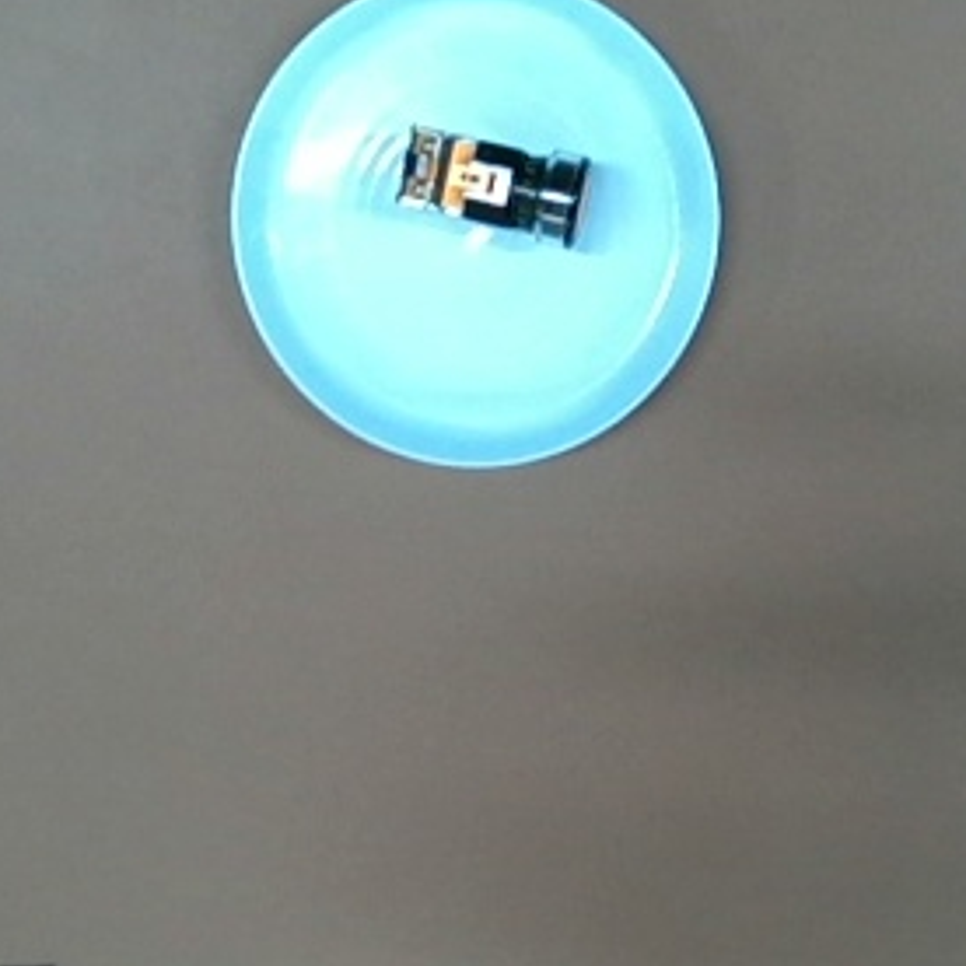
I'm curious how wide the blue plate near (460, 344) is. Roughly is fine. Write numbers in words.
eighteen centimetres
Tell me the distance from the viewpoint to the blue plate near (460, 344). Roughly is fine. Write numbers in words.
fifty-four centimetres
